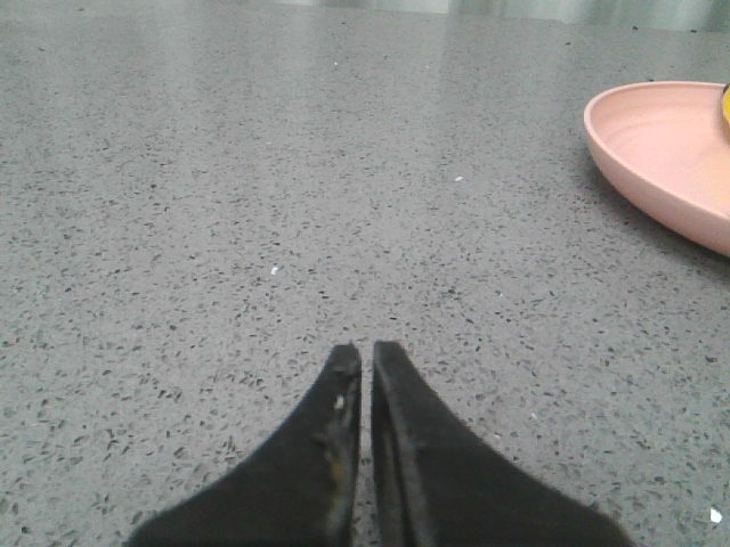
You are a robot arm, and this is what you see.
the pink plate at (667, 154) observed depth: 317mm
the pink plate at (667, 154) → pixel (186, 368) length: 280mm
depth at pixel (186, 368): 176mm
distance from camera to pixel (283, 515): 56mm
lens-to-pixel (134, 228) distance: 239mm
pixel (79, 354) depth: 178mm
